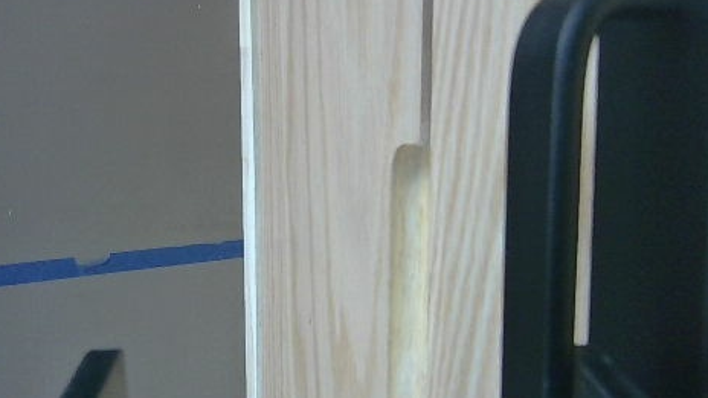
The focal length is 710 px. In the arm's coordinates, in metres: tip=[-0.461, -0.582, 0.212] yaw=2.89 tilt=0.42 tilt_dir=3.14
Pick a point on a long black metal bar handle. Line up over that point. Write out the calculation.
Long black metal bar handle: at (560, 28)
Spot straight below the gripper: (158, 240)
Error right in the picture ≈ 0.023 m
Error up in the picture ≈ 0.071 m
Picture right, in the arm's axes = (cos(yaw), sin(yaw)) = (cos(2.89), sin(2.89)) = (-0.969, 0.249)
Picture up, in the arm's axes = (-sin(yaw), cos(yaw)) = (-0.249, -0.969)
Move = error right × picture right + error up × picture up = 0.023 × (-0.969, 0.249) + 0.071 × (-0.249, -0.969) = (-0.040, -0.063) m
Target = tip + move = (-0.461, -0.582) + (-0.040, -0.063) = (-0.501, -0.645) m
Length of the move = √((-0.040)² + (-0.063)²) = 0.075 m
Lined up already (within 0.02 m)? 0.075 ≥ 0.02, so no
